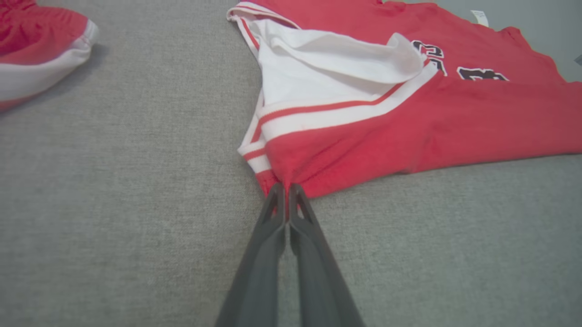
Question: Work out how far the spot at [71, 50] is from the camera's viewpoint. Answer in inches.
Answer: About 4.7 inches from the camera.

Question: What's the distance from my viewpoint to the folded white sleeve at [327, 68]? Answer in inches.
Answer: It's roughly 6.0 inches from the lens.

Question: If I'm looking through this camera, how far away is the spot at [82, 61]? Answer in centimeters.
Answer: It's 12.6 centimeters away.

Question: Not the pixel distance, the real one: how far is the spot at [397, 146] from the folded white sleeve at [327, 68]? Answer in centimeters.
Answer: That's roughly 7.0 centimeters.

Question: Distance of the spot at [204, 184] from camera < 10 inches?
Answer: yep

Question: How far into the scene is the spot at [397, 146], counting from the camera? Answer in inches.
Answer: Approximately 5.7 inches.

